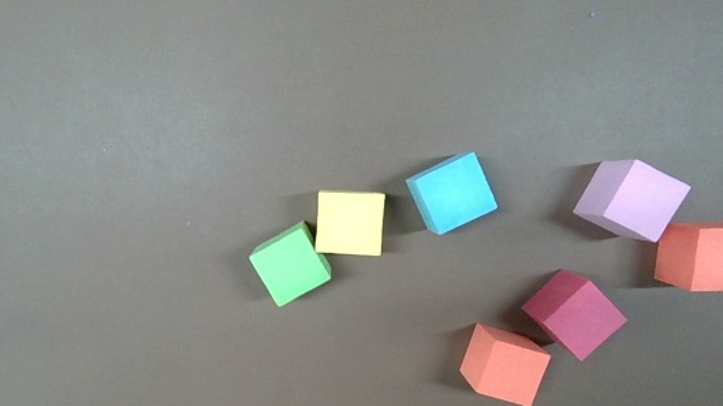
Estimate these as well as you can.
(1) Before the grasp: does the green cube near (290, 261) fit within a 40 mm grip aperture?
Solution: no
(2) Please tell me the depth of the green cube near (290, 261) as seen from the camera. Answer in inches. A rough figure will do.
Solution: 21 in
